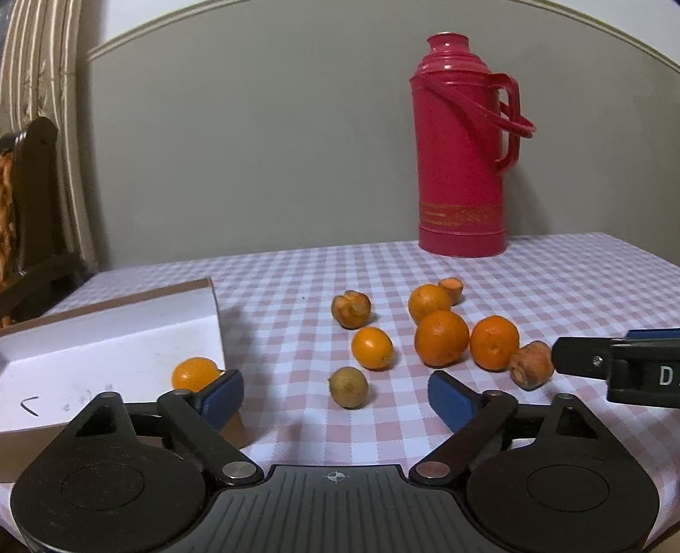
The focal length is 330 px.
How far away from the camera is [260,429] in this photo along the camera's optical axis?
184 millimetres

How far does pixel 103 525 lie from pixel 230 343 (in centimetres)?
26.8

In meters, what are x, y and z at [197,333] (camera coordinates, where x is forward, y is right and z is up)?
(0.309, -0.144, -0.056)

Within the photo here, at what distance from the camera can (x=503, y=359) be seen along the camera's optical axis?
0.207 metres

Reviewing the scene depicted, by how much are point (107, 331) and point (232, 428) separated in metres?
0.238

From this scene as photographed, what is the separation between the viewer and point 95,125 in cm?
54.2

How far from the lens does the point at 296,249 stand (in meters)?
0.631

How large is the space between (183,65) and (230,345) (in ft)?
1.914

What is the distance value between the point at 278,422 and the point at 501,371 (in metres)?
0.163

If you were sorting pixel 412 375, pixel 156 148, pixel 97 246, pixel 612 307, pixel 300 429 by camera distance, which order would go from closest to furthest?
pixel 300 429 < pixel 412 375 < pixel 612 307 < pixel 156 148 < pixel 97 246

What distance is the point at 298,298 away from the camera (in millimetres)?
384

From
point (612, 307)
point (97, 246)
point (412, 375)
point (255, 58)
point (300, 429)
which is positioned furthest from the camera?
point (97, 246)

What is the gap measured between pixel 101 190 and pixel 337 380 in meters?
0.723

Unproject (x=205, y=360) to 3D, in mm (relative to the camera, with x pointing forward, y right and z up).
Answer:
(211, -93, -58)

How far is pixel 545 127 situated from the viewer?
534 millimetres

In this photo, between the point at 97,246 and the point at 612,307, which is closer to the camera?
the point at 612,307

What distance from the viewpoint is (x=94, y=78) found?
504mm

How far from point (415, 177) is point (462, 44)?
266mm

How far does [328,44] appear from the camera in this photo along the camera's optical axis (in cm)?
50.5

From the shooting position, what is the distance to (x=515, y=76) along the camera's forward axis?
0.505 meters

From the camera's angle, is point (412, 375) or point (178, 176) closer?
point (412, 375)

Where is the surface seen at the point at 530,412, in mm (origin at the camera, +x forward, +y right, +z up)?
(82, 59, -40)
